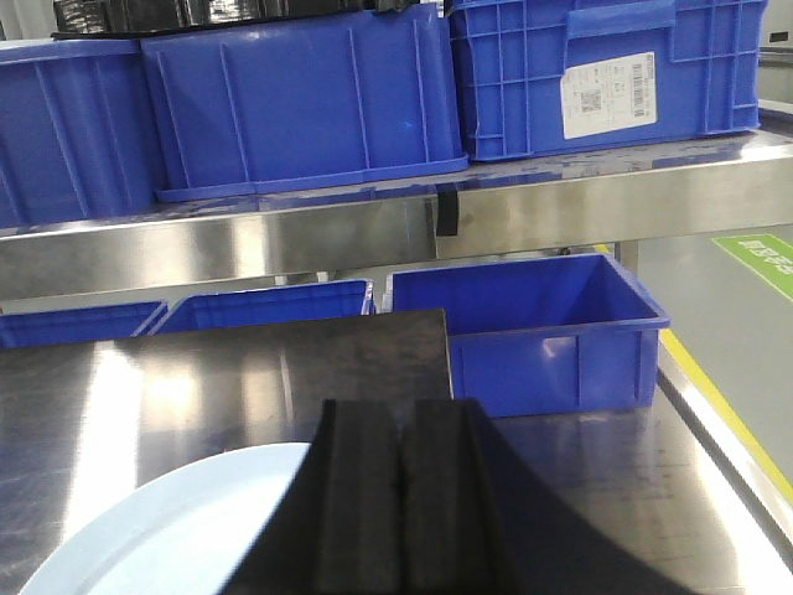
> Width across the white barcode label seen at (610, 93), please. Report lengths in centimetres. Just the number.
9.8
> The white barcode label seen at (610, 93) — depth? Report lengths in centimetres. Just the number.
65.6
